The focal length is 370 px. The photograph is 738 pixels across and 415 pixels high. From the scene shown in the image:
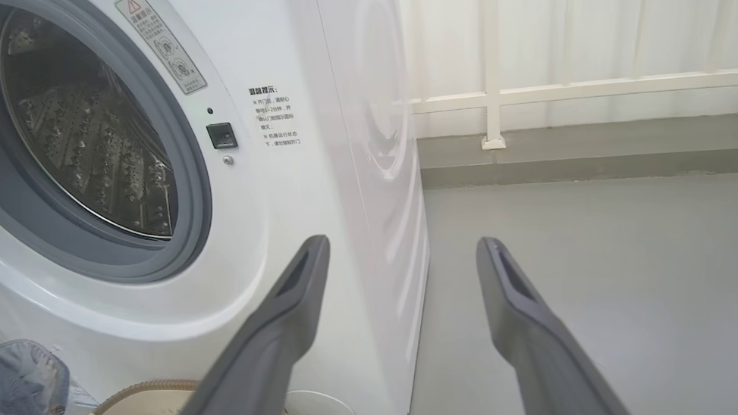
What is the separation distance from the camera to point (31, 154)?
1.649ft

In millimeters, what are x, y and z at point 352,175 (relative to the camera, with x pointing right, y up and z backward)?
(-16, 30, -348)

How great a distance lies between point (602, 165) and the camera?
3.342 feet

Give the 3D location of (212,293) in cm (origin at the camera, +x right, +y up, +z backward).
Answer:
(-18.1, -9.9, -43.8)

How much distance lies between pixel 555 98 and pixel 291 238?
104.5 cm

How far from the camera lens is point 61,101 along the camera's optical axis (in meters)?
0.62

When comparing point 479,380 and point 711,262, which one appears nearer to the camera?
point 479,380

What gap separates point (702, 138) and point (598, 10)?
47.6cm

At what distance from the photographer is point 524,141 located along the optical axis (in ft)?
3.94

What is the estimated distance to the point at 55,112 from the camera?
613 mm

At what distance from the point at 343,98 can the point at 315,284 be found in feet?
0.89

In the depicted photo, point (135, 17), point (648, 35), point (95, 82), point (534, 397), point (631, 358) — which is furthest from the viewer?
point (648, 35)

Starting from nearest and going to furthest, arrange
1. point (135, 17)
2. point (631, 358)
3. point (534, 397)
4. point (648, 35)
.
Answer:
point (534, 397)
point (135, 17)
point (631, 358)
point (648, 35)

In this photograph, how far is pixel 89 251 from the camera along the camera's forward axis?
47.7 centimetres

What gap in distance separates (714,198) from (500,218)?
1.704 ft

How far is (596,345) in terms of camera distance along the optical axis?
1.922 ft

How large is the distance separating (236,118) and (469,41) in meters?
1.01

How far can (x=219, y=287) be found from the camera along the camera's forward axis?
1.412ft

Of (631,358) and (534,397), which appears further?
(631,358)

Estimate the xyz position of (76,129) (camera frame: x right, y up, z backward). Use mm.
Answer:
(-496, 133, -651)

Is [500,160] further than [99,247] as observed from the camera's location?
Yes

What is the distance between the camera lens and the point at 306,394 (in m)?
0.48

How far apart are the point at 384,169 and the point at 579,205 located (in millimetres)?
705
